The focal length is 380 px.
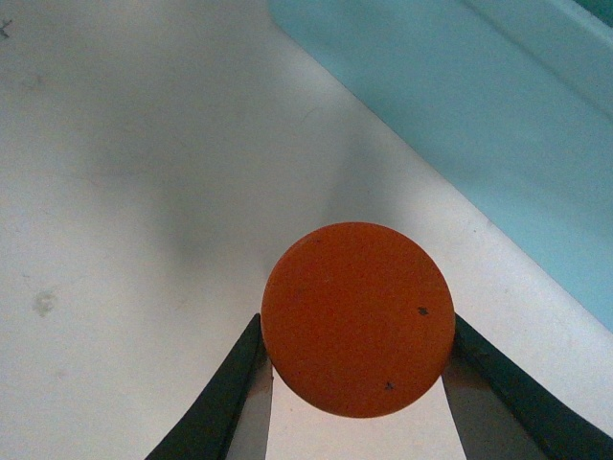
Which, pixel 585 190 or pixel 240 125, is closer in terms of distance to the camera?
pixel 585 190

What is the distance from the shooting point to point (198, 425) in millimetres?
64

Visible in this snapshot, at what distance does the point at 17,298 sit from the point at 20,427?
0.055 meters

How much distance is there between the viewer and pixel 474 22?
0.109 meters

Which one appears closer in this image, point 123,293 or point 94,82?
point 123,293

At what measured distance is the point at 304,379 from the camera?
79 mm

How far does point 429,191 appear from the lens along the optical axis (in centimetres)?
19.0

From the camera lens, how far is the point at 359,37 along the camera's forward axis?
0.161 metres

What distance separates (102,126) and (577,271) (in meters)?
0.233

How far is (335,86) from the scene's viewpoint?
0.205m

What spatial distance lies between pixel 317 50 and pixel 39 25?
16.1 cm

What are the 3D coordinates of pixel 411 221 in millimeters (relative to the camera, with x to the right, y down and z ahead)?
(51, -6, 185)

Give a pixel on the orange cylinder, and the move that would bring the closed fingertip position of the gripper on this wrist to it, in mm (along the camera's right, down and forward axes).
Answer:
(357, 319), offset (3, -4, -19)

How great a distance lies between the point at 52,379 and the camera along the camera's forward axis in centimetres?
16.3

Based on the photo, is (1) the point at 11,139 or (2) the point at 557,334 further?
(1) the point at 11,139

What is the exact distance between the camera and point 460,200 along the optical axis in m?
0.188

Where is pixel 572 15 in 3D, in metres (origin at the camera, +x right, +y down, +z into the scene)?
(0.061, -0.050, 0.087)
